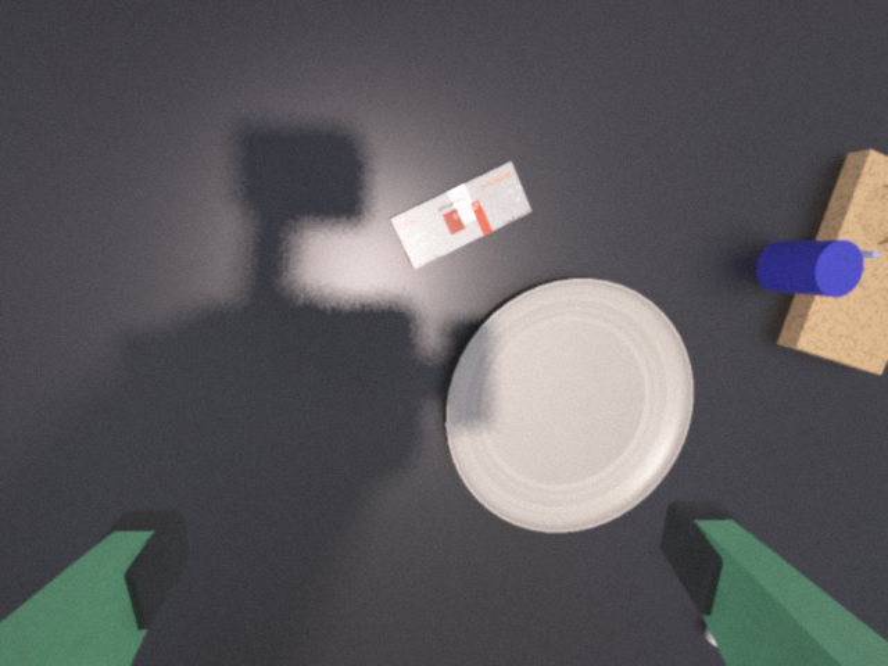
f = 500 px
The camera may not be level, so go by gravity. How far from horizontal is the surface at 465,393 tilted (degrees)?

21

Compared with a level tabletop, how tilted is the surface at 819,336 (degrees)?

0

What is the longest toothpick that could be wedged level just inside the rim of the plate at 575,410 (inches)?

6.6

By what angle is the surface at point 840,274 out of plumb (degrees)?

90

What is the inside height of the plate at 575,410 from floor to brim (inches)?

0.5

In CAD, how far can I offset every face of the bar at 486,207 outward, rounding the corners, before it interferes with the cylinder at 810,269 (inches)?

6.8

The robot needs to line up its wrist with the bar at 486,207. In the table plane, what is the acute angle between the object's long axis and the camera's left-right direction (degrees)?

25

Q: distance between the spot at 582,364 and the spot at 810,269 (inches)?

5.8

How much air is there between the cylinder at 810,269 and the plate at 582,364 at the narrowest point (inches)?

3.0

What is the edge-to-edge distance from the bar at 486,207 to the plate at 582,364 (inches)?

1.7

